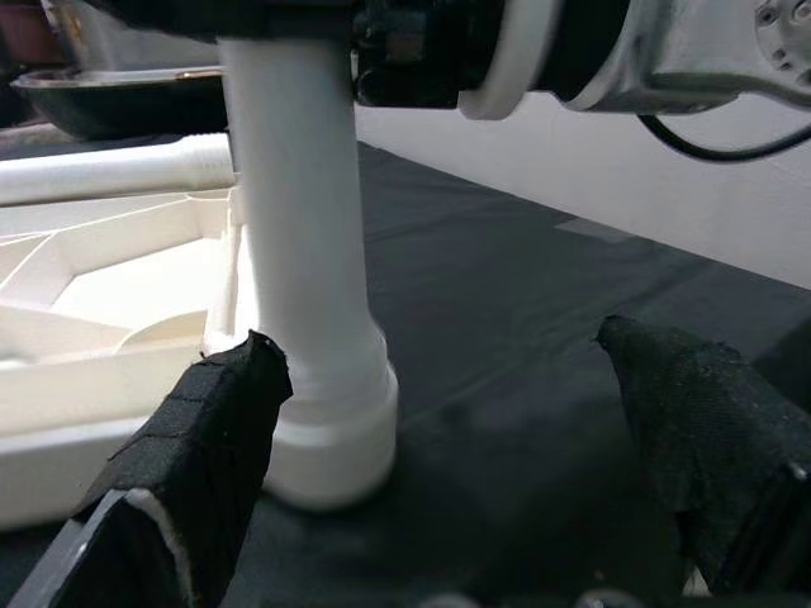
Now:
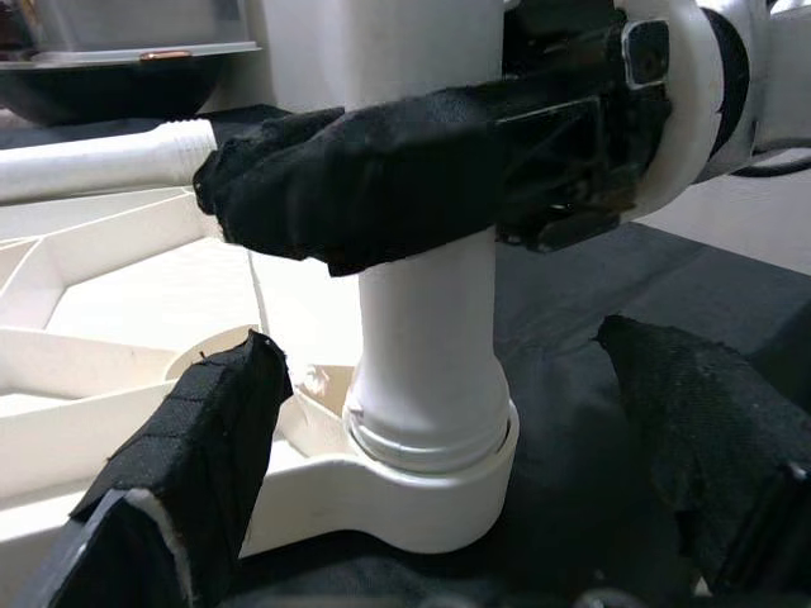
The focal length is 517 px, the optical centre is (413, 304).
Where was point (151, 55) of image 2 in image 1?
[186, 74]
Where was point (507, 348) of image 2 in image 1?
[515, 350]
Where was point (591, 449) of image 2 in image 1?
[590, 442]
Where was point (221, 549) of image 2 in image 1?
on the gripper
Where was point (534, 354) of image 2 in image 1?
[541, 356]
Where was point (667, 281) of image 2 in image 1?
[673, 293]
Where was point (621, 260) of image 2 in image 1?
[630, 272]
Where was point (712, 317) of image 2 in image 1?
[715, 327]
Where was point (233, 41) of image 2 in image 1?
hidden
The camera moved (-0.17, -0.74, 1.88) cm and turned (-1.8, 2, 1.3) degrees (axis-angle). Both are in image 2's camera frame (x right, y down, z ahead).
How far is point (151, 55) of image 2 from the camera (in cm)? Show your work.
Match in image 1: (186, 74)
Lens distortion: small
With the camera's turn undone = (186, 74) rotated by (1.8, -2, -1.3) degrees = (155, 56)
Disparity in x = 155 - 151 = 4 px, too small to triangulate
Depth ≈ 75.2 cm
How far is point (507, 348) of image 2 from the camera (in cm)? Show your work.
Match in image 1: (515, 350)
Lens distortion: small
With the camera's turn undone = (515, 350) rotated by (1.8, -2, -1.3) degrees = (497, 331)
Disparity in y = 331 - 348 = -17 px
Pixels from centre = 331 - 304 = 27 px
Depth = (focal length × move down - pixels from centre × move ahead) / disparity = (517 × (-0.74) - 27 × 1.88) / (-17) = (-382.58 - 50.76) / (-17) = -433.34 / (-17) = 25.5 cm
